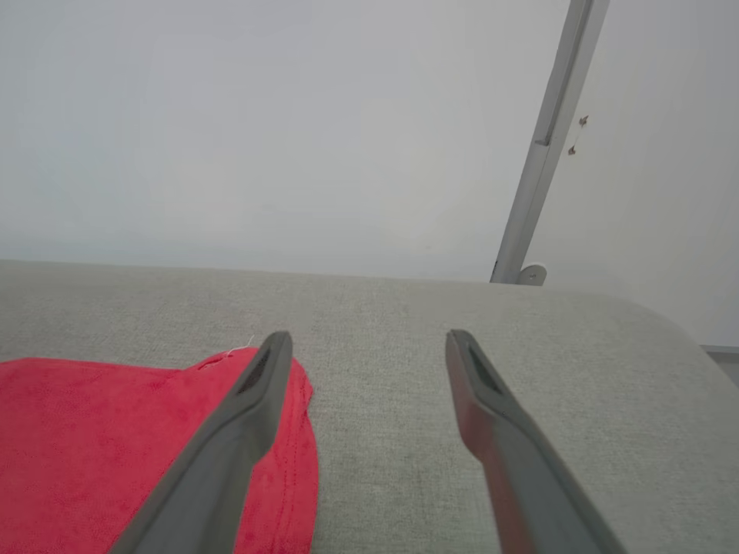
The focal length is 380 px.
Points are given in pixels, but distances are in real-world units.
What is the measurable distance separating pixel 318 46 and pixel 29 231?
0.510 m

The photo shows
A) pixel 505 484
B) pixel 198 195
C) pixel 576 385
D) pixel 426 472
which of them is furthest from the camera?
pixel 198 195

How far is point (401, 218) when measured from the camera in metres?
0.544

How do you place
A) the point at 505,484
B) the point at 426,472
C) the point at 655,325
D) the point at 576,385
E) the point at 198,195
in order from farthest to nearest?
the point at 198,195, the point at 655,325, the point at 576,385, the point at 426,472, the point at 505,484

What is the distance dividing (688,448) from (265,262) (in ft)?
1.694

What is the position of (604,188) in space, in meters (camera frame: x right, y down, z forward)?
(0.379, -0.142, 0.614)

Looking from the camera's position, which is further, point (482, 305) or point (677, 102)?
point (677, 102)

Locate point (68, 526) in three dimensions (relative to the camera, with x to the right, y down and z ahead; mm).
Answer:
(-152, 127, 184)

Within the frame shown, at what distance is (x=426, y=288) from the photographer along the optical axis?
1.257ft

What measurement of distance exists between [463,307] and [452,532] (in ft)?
0.646

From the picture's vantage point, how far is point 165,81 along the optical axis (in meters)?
0.437

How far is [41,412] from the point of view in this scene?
9.14 inches

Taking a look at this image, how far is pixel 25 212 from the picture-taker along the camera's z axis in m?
0.533

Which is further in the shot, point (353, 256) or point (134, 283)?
point (353, 256)

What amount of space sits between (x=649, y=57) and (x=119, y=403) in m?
0.710

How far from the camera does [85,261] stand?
57.7 centimetres

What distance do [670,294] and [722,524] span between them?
0.654 m

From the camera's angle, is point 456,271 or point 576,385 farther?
point 456,271

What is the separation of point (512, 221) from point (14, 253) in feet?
2.561

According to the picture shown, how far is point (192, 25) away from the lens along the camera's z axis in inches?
15.87

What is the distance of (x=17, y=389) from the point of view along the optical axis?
0.245m

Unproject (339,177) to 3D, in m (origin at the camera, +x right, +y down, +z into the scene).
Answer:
(-0.039, -0.134, 0.508)

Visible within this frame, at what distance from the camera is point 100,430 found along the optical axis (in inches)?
8.88
